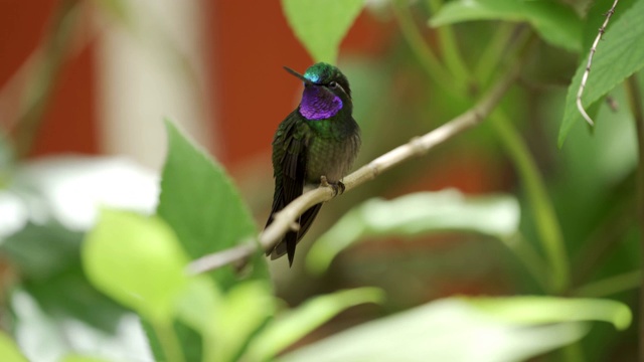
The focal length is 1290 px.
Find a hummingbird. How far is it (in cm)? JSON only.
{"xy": [312, 145], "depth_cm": 49.4}
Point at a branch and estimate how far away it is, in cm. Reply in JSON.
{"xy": [357, 179], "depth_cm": 46.3}
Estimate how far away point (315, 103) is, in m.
0.487
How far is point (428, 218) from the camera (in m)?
0.707
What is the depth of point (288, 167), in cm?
49.6
